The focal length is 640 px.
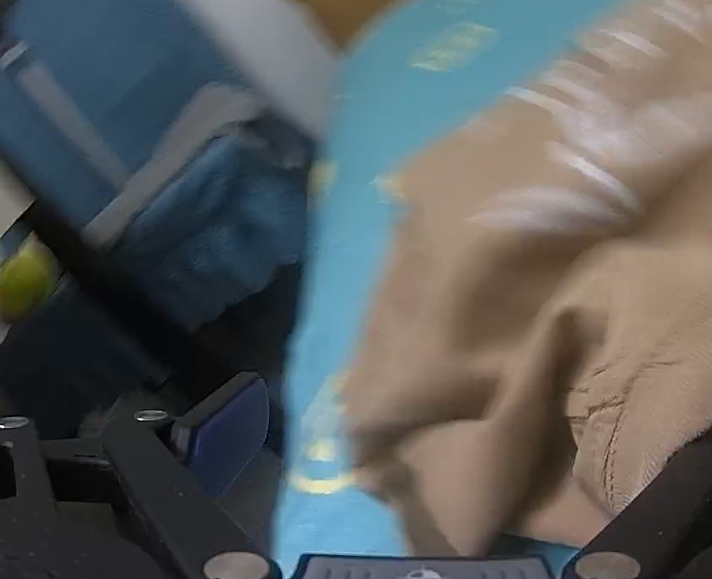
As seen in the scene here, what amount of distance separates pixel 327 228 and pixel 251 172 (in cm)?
49.9

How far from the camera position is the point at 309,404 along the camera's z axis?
33.4 centimetres

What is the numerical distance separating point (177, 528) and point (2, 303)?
46.38 inches

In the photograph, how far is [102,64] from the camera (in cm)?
120.6

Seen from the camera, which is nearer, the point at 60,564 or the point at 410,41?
the point at 60,564

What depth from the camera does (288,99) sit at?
1305mm

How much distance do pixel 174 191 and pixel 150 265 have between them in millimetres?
142

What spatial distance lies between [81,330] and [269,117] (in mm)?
501

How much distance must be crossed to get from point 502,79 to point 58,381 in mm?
1020

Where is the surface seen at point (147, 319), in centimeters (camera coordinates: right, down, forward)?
(-26.6, 4.1, 77.6)

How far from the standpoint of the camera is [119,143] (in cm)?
128.7

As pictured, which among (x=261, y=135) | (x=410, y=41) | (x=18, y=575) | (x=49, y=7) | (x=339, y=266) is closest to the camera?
(x=18, y=575)

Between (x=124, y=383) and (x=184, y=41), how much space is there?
686 mm

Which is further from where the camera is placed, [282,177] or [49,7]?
[49,7]

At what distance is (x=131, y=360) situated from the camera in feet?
3.64

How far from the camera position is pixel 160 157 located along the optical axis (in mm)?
1114

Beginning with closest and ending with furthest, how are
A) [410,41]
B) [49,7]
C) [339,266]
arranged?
[339,266] < [410,41] < [49,7]

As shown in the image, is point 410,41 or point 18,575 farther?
point 410,41

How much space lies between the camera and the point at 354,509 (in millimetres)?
242

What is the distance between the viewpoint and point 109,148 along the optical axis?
4.242 feet

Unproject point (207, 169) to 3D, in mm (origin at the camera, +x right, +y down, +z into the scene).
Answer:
(-227, -178, 931)

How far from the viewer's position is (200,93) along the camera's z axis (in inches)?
48.39

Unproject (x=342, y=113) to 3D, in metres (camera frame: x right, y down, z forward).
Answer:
(-0.017, -0.194, 0.684)
